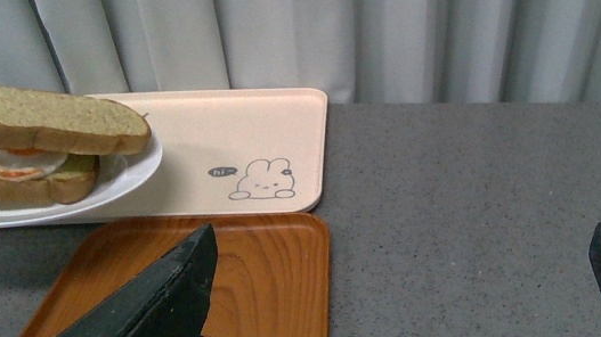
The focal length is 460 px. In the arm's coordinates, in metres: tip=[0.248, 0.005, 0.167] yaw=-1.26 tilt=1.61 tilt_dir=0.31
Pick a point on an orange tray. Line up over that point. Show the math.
Orange tray: at (264, 331)
Where the gripper would land: below the picture
Offset right in the picture: about -0.085 m
Offset up in the picture: about 0.148 m
Picture right, in the arm's axes = (cos(yaw), sin(yaw)) = (cos(-1.26), sin(-1.26)) = (0.306, -0.952)
Picture up, in the arm's axes = (-sin(yaw), cos(yaw)) = (0.952, 0.306)
Move = offset right * picture right + offset up * picture up = -0.085 * (0.306, -0.952) + 0.148 * (0.952, 0.306) = (0.115, 0.126) m
Target = tip + move = (0.248, 0.005) + (0.115, 0.126) = (0.363, 0.131) m
Distance to move = sqrt(0.115^2 + 0.126^2) = 0.171 m
Lined up already (within 0.02 m)? 0.171 >= 0.02, so no
